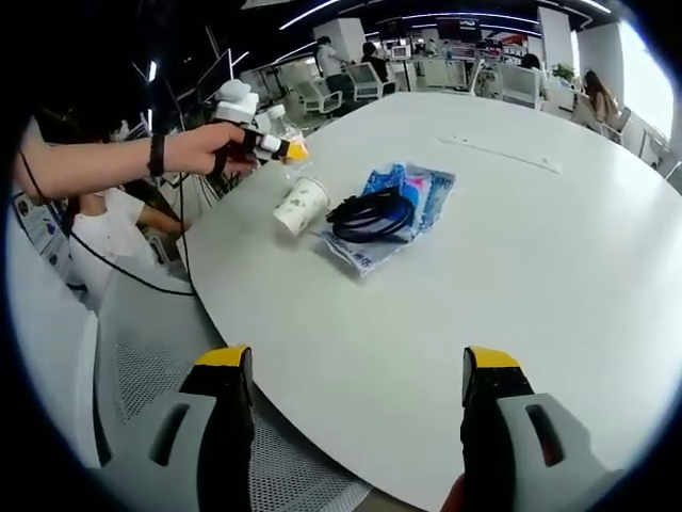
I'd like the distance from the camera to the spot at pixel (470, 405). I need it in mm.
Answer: 66 millimeters
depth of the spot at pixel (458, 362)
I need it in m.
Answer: 0.17 meters
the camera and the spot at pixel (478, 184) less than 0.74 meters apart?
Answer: yes
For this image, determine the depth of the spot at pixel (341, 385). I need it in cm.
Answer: 18 centimeters
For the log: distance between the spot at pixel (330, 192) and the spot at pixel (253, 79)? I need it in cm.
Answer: 584 centimeters
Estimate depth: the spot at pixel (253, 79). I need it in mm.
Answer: 3919 millimeters
